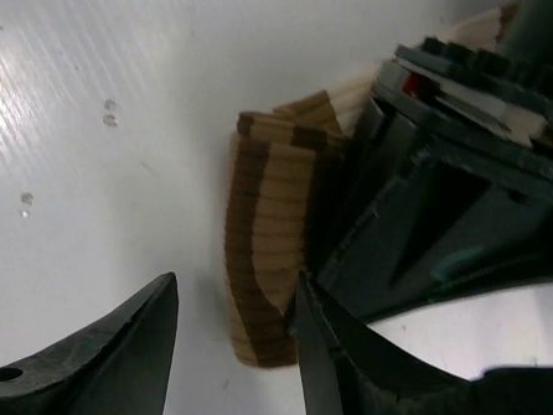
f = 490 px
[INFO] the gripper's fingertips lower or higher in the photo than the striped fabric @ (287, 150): lower
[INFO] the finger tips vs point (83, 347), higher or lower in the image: higher
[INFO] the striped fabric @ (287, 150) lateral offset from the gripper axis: 1.6 centimetres to the right
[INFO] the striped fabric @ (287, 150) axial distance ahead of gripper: 3.3 centimetres
